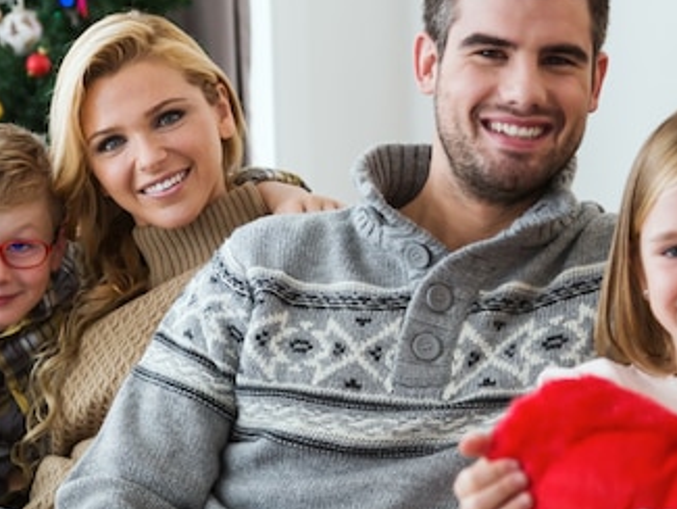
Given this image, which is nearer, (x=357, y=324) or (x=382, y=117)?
(x=357, y=324)

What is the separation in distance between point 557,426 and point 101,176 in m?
1.28

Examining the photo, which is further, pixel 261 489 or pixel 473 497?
pixel 261 489

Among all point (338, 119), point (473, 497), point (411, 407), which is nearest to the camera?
point (473, 497)

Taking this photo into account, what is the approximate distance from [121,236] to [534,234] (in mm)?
908

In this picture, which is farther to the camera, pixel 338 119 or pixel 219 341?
pixel 338 119

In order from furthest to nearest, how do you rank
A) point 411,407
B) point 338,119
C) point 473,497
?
point 338,119 > point 411,407 > point 473,497

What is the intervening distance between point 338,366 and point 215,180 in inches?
29.4

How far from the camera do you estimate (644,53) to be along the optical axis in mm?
4543

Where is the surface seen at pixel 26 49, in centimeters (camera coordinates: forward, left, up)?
(338, 66, 43)

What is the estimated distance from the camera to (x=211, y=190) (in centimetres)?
253

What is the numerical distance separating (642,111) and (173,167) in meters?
2.42

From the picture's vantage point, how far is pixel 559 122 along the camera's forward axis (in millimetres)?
1937

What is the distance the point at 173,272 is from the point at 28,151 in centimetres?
31

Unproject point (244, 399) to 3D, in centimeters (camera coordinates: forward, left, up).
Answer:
(191, 11, -18)

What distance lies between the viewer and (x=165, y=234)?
2.48m

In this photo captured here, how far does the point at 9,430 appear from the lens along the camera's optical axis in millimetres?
2473

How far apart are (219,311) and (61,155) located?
65 centimetres

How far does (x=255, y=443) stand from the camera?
6.19 ft

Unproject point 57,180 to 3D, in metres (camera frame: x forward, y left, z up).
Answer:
(2.51, 0.44, 0.12)

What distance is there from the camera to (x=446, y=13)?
2.01 meters

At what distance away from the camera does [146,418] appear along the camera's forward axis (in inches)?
75.7

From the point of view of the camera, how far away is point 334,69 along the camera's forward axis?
502cm
